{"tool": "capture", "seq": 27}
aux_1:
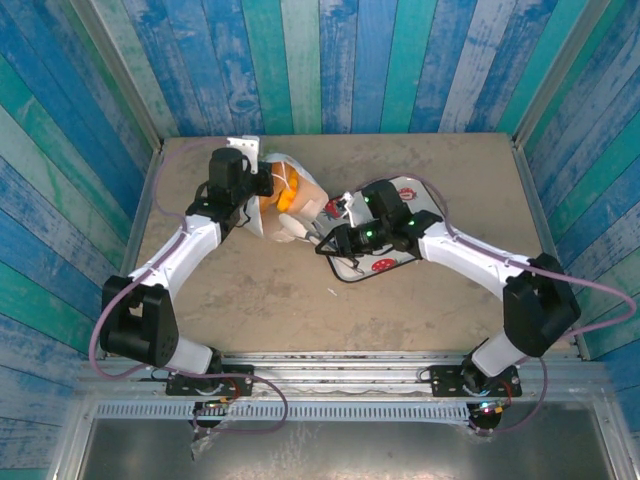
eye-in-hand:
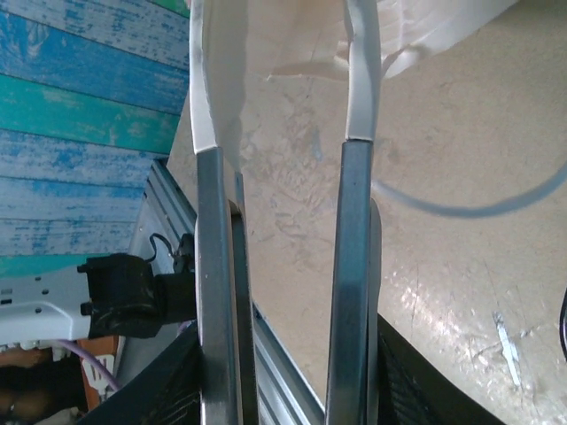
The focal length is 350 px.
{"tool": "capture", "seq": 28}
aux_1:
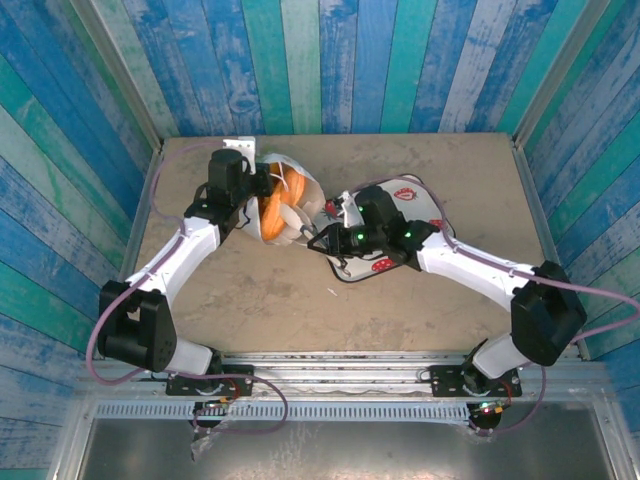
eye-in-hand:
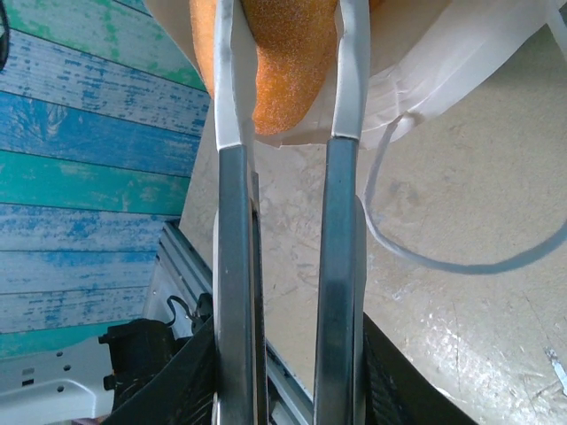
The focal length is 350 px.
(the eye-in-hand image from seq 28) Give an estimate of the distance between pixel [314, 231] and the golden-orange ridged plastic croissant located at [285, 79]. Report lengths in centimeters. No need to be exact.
22cm
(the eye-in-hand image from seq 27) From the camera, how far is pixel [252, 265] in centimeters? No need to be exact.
Its depth is about 39cm.
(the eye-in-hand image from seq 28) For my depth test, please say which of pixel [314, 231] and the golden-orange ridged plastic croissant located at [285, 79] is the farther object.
Pixel [314, 231], I'd say.
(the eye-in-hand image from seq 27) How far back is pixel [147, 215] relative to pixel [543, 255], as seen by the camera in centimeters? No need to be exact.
Pixel [147, 215] is 48cm farther back.
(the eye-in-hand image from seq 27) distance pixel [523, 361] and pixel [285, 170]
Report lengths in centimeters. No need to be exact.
My estimate is 25cm.
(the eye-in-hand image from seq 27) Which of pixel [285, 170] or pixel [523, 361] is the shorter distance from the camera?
Pixel [523, 361] is nearer.
